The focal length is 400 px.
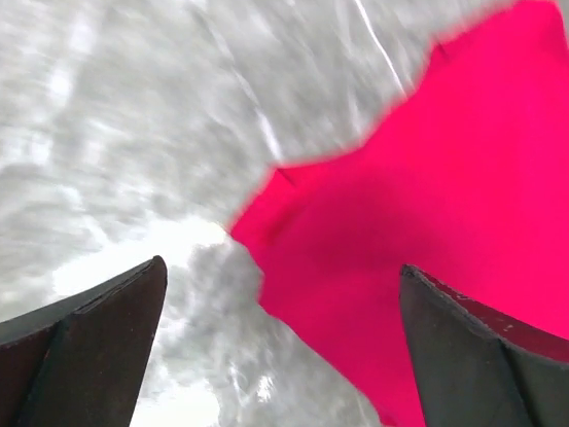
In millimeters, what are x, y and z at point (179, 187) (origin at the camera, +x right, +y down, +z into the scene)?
(-67, -16, 263)

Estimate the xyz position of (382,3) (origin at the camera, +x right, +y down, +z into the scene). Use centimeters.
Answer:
(6.9, -14.8, 28.3)

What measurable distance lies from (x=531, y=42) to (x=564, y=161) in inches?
3.39

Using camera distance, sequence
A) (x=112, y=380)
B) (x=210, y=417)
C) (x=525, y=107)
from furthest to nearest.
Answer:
(x=525, y=107), (x=210, y=417), (x=112, y=380)

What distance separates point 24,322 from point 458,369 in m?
0.099

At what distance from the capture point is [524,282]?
26.8 centimetres

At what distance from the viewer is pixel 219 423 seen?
257 mm

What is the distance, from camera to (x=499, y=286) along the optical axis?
267mm

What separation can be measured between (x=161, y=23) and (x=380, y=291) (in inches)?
8.92

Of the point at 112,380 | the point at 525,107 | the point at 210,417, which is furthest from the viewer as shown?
the point at 525,107

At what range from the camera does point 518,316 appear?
0.265m

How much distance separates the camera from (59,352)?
84mm

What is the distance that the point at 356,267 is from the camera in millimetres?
261

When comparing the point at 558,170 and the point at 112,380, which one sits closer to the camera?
the point at 112,380

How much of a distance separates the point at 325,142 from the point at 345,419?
18.7cm

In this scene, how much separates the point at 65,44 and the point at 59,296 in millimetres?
159

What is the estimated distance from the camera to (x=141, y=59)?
0.867 ft

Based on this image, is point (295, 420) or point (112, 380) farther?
point (295, 420)

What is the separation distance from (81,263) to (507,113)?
30.4 centimetres

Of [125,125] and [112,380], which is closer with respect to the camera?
[112,380]

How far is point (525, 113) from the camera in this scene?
28.0cm

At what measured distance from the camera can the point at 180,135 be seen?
0.264 m

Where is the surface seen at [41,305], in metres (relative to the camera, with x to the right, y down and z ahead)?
(-0.150, 0.057, 0.251)
